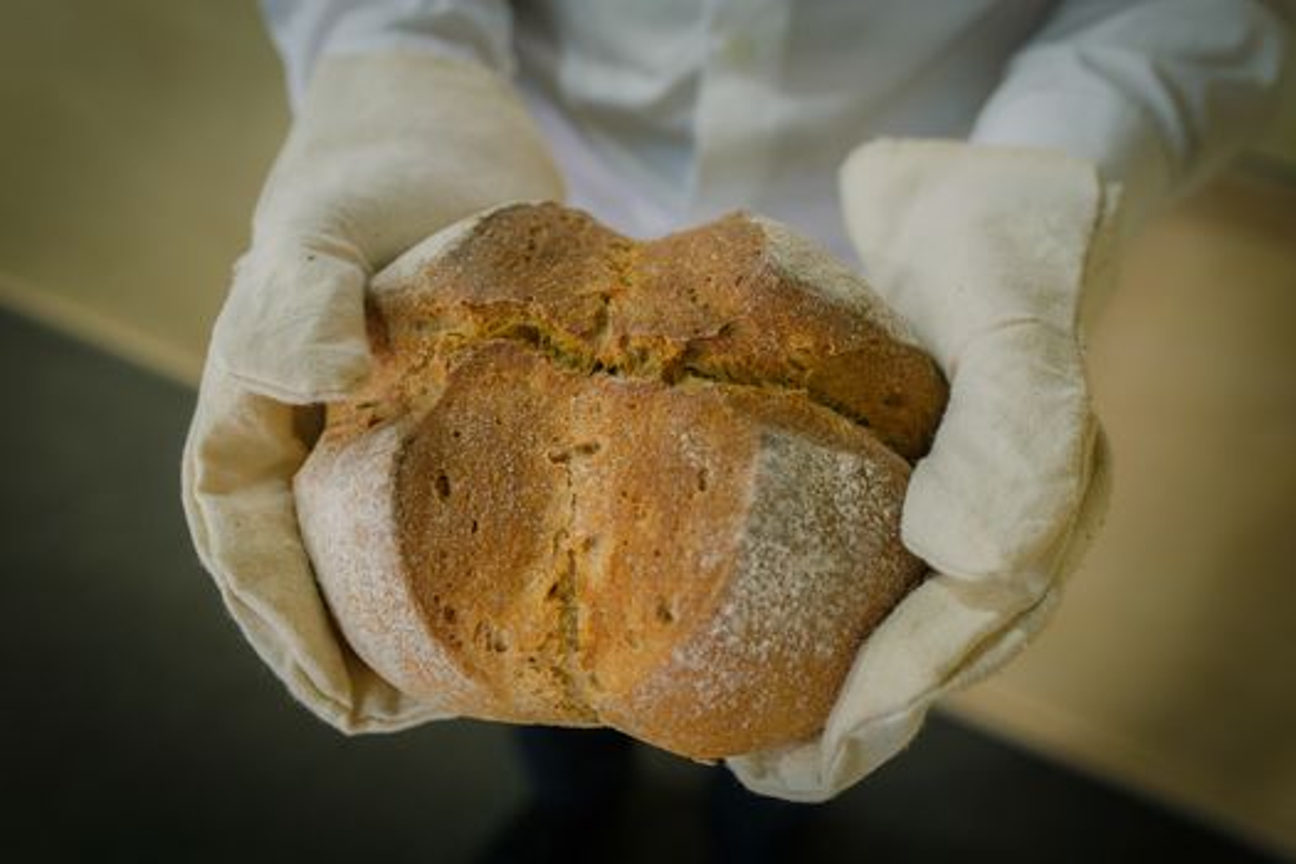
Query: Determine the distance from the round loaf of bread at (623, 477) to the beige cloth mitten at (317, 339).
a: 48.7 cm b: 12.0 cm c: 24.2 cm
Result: b: 12.0 cm
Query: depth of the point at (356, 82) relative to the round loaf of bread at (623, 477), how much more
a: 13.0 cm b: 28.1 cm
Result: a: 13.0 cm
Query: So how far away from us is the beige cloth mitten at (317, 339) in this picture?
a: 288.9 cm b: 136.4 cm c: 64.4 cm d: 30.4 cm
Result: c: 64.4 cm
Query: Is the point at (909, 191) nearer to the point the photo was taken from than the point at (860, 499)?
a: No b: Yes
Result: a: No
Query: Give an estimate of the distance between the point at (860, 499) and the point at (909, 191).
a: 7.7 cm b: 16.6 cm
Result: b: 16.6 cm
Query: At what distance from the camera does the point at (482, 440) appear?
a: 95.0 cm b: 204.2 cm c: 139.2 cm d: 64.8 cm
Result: d: 64.8 cm
